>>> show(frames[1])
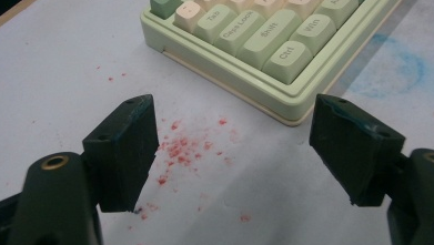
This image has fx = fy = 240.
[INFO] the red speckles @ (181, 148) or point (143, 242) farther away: The red speckles @ (181, 148).
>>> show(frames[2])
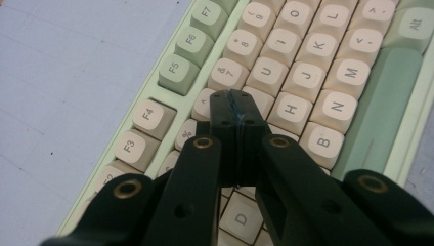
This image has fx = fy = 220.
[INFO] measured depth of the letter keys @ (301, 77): 11.1 cm.
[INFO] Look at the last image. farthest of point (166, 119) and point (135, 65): Point (135, 65).
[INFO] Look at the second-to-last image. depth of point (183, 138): 15.1 cm.
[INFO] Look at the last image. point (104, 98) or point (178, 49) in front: Point (178, 49).
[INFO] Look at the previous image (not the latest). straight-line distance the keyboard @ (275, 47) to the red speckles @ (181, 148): 8.0 cm.
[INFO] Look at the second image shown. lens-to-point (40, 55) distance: 20.3 cm.
